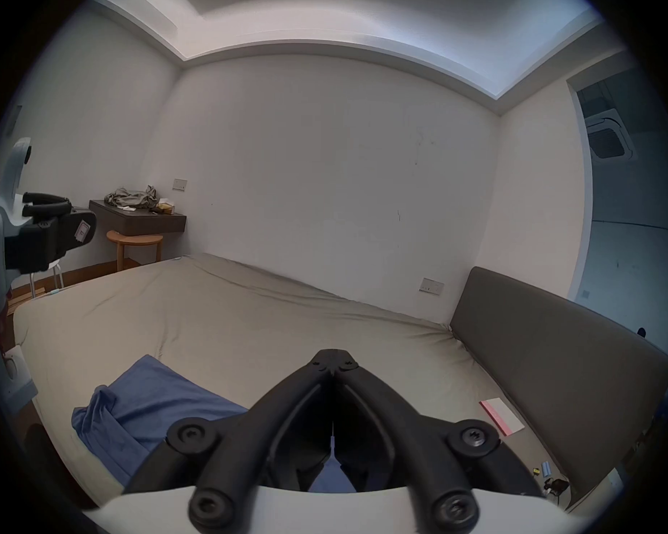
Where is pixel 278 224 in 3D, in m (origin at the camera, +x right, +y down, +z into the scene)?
(-0.384, -0.296, 1.363)

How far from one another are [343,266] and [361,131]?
37.39 inches

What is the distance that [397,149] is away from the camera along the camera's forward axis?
1.210 m

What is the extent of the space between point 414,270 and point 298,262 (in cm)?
80.2

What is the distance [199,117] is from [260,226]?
1.258m

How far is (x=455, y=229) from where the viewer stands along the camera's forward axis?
1.275 meters

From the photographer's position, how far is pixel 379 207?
1294mm

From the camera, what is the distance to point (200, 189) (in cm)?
135.9

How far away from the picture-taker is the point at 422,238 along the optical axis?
4.289ft

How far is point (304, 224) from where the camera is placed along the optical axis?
4.428ft

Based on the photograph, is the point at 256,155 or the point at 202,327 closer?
the point at 202,327

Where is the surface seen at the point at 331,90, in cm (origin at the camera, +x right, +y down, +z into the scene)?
(-2.5, -130.8, 115.0)

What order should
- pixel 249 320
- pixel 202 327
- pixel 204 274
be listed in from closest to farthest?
pixel 202 327 → pixel 249 320 → pixel 204 274

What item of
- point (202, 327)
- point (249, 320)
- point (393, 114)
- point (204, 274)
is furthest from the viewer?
point (393, 114)

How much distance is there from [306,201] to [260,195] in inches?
13.69

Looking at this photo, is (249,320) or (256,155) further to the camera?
(256,155)

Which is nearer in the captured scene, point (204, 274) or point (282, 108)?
point (204, 274)

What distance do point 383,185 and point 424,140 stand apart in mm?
479

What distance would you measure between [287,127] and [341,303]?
1299 mm

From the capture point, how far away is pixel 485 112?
105.8cm

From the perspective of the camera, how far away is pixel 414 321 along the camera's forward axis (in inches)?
51.31

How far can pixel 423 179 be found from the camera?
1.233 m

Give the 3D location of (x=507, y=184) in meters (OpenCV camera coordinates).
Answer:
(1.222, -0.581, 1.025)
